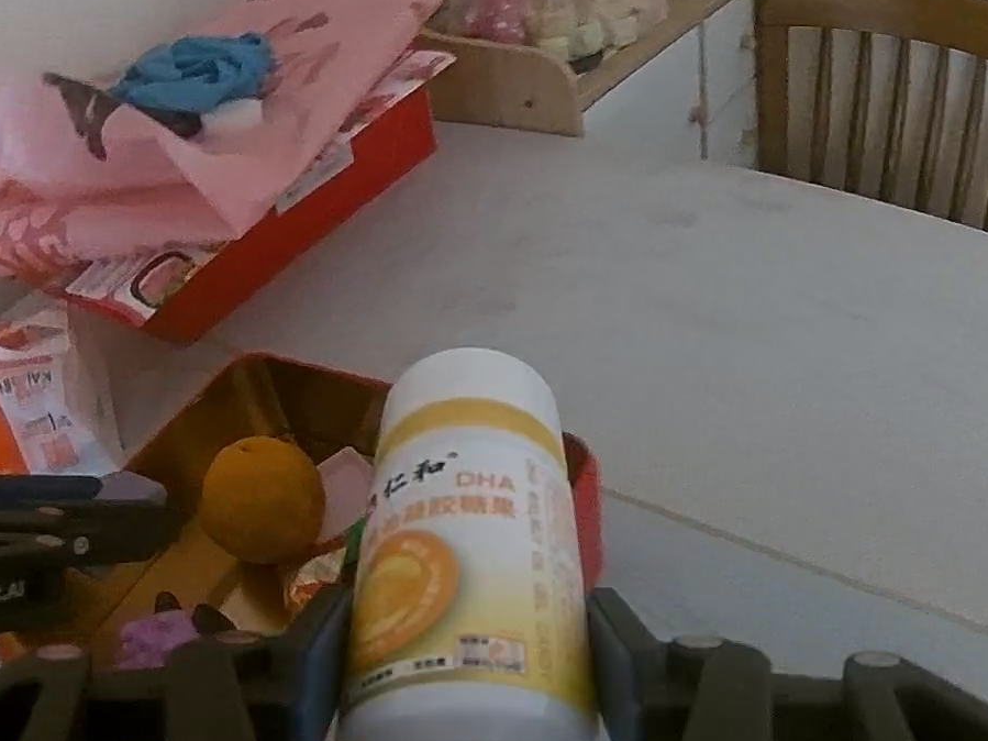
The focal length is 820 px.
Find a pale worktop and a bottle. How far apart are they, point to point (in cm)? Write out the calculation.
Pale worktop: at (873, 366), depth ~ 39.0 cm
Bottle: at (468, 575), depth ~ 12.3 cm
Offset in the image plane ~ 21.3 cm
Depth offset = 39.0 - 12.3 = 26.7 cm
Straight-line distance = sqrt(offset in the image plane**2 + depth offset**2) = sqrt(21.3**2 + 26.7**2) = 34.2 cm
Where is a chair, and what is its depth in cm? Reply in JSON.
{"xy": [917, 92], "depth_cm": 91.2}
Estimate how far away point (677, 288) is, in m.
0.46
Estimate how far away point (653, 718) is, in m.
0.10
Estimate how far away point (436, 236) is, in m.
0.54
